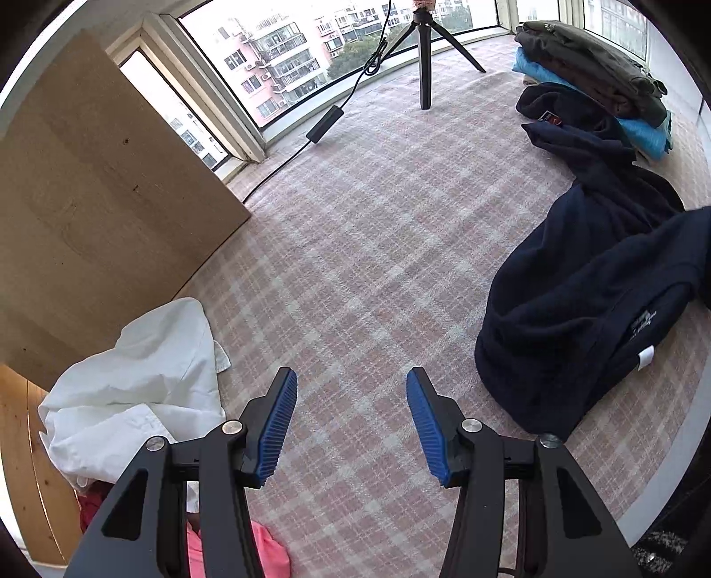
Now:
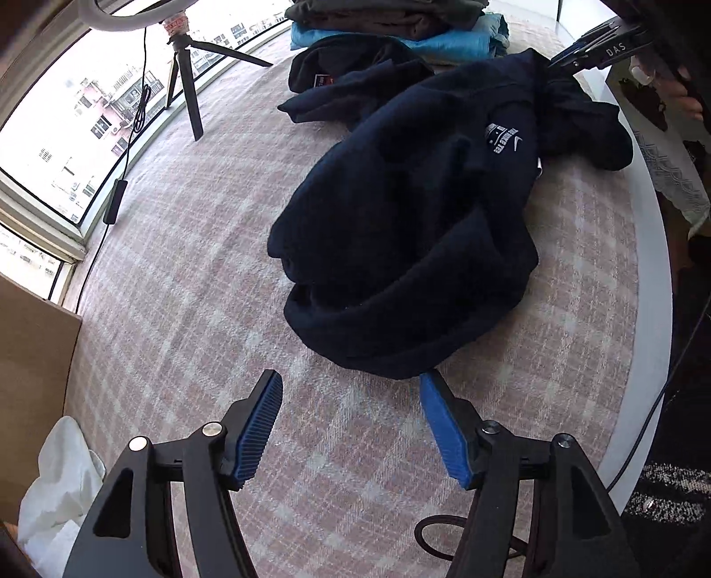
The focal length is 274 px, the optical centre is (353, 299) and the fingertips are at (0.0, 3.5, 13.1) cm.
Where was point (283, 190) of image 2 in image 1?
[525, 195]
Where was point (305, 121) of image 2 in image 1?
[541, 147]
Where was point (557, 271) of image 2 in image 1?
[655, 368]
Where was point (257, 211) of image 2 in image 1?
[503, 200]
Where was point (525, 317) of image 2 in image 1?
[627, 389]
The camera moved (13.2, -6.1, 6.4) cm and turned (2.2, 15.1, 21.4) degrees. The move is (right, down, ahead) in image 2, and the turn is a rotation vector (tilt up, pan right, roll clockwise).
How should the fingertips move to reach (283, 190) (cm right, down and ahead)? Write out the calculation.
Match in image 1: (525, 195)
Lens distortion: too large to triangulate
Estimated depth: about 22.5 cm
Right of the camera: about -6.2 cm
Down from the camera: about -9.7 cm
Offset = (right, down, depth) - fingertips = (-6.2, -9.7, 22.5) - (0.0, 3.5, 13.1) = (-6.2, -13.2, 9.4) cm
Between the fingers? no
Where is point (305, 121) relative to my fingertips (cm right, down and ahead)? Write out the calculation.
Match in image 1: (541, 147)
Lens distortion: too large to triangulate
Estimated depth: about 23.1 cm
Right of the camera: about -4.8 cm
Down from the camera: about -18.0 cm
Offset = (right, down, depth) - fingertips = (-4.8, -18.0, 23.1) - (0.0, 3.5, 13.1) = (-4.8, -21.5, 10.0) cm
Between the fingers? no
